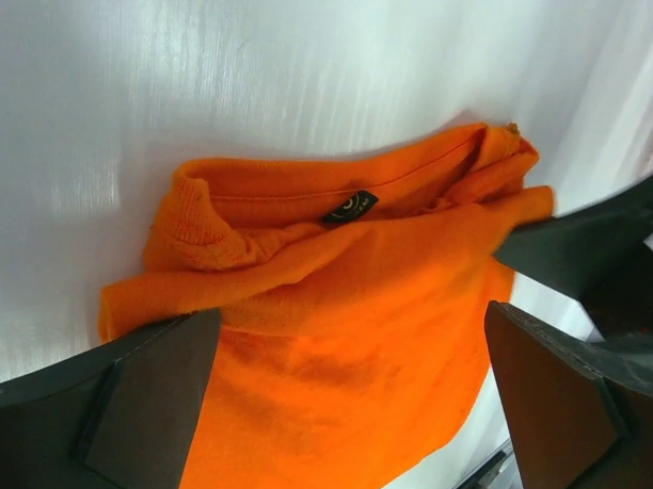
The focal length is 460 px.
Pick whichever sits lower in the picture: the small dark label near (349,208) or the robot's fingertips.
The robot's fingertips are lower in the picture.
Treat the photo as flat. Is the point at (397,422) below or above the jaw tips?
In the photo, the point at (397,422) is below the jaw tips.
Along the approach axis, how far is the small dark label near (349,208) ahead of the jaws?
About 3.7 cm, forward only.
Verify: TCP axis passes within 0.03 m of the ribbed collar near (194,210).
No
